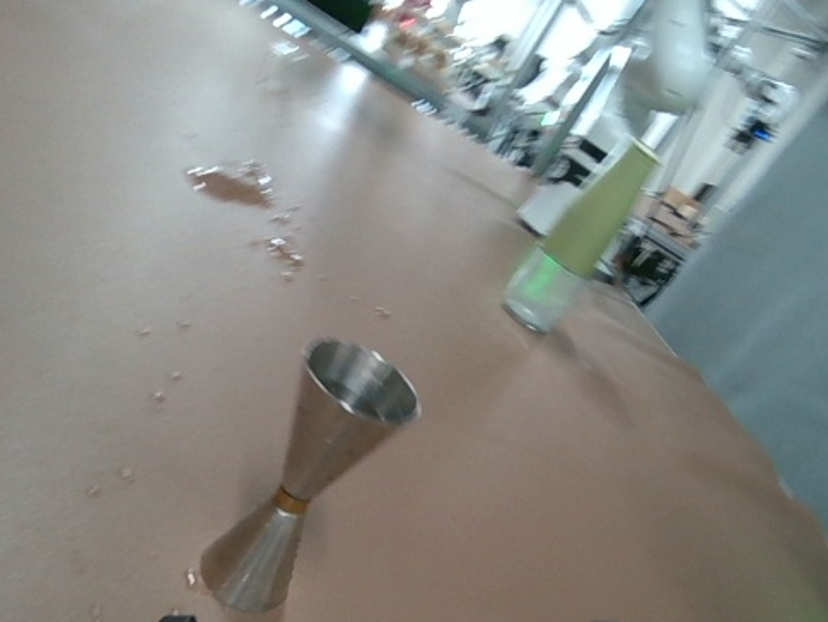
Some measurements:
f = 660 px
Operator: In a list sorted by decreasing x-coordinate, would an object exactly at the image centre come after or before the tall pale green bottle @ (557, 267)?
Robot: after
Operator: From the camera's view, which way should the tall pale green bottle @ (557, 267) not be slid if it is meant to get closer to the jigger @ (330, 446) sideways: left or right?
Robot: right
